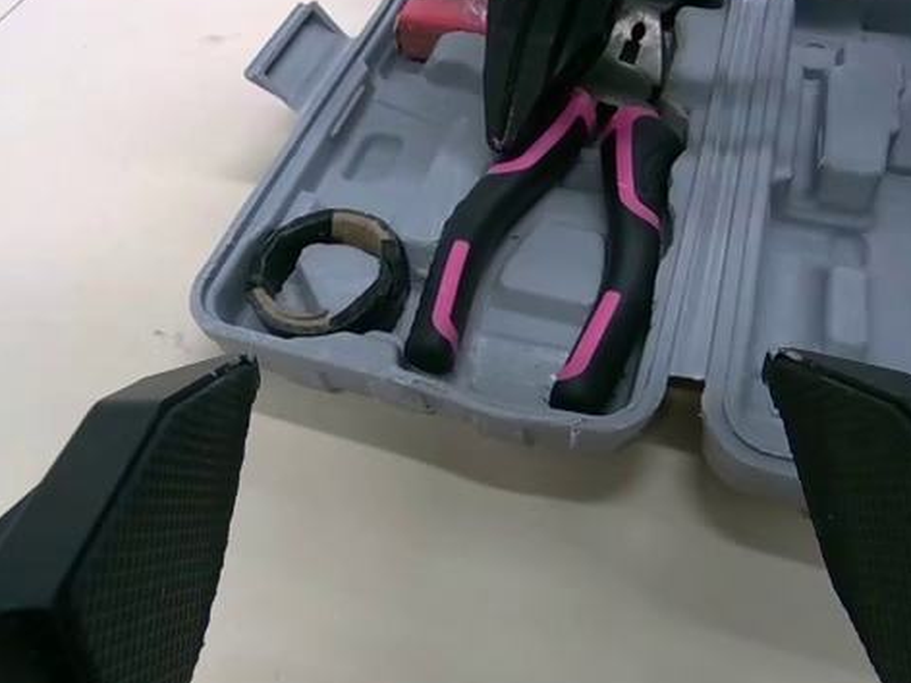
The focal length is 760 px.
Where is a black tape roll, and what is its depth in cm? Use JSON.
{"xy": [348, 228], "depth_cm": 22.0}
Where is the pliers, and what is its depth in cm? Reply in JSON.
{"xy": [643, 141], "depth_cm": 21.7}
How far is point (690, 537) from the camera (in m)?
0.174
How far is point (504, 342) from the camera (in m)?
0.203
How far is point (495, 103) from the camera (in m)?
0.210
